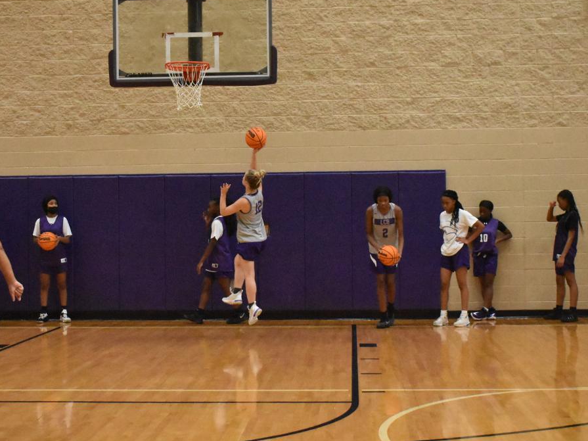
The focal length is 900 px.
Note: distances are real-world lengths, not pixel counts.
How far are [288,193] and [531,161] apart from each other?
10.7ft

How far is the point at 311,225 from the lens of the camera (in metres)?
12.1

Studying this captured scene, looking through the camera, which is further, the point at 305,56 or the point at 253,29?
the point at 305,56

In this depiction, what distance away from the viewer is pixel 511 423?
5.90 metres

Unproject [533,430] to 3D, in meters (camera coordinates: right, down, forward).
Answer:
(1.51, 1.32, 5.71)

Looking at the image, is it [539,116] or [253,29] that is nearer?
[253,29]

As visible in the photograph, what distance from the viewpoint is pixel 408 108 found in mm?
12095

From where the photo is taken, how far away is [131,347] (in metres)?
9.75

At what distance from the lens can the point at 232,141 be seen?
1217 centimetres

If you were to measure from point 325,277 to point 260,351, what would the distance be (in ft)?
9.49

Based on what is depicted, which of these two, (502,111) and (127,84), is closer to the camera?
(127,84)

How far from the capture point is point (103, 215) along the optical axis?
12.2m

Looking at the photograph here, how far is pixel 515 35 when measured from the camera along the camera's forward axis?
1204 cm

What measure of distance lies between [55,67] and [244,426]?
308 inches

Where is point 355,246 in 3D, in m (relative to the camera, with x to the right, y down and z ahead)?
(0.82, 0.35, 12.05)

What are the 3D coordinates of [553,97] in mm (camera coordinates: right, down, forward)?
(3439, -1631, 12009)

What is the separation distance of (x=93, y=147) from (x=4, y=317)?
8.82ft

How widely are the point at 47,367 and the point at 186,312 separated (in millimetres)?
3861

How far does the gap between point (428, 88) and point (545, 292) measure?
10.2 feet

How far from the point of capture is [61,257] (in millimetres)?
11857

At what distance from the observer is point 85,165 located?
12301 millimetres
